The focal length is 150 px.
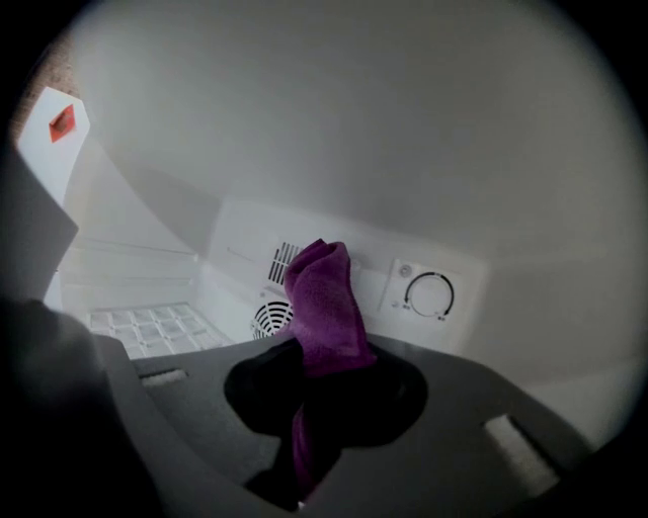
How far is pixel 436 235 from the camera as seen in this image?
119mm

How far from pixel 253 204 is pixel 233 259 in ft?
0.25

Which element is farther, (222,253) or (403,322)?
(222,253)

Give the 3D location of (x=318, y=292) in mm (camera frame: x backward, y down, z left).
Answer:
(-95, 23, 5)

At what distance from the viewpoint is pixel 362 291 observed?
13.6 centimetres

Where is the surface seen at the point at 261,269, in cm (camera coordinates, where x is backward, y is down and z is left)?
(-17.1, 1.5, 7.6)

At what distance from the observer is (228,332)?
0.17m

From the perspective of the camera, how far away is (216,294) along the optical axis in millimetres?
185

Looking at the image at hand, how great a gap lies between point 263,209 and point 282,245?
2.11 inches

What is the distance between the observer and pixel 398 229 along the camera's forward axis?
129 millimetres

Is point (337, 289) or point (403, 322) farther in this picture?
point (403, 322)

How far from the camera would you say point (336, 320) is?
0.08m

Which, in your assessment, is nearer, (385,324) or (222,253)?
(385,324)

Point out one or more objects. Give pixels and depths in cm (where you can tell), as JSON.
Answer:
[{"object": "thermostat dial", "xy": [430, 295], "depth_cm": 11.8}, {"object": "wire shelf", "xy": [151, 330]}, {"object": "round fan grille", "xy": [269, 319], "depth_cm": 15.1}, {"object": "purple cloth", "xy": [324, 297], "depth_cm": 9.3}]

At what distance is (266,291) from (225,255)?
8.8cm

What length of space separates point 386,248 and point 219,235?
8.64 inches

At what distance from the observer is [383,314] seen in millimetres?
129

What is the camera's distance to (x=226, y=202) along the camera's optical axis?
0.634ft
